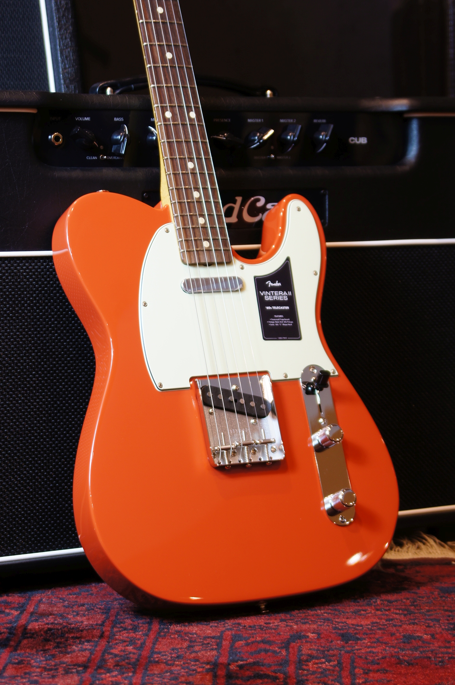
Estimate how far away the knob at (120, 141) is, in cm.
169.6
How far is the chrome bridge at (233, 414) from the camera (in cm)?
159.7
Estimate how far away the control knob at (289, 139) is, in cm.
178.5
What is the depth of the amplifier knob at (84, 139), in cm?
167.8
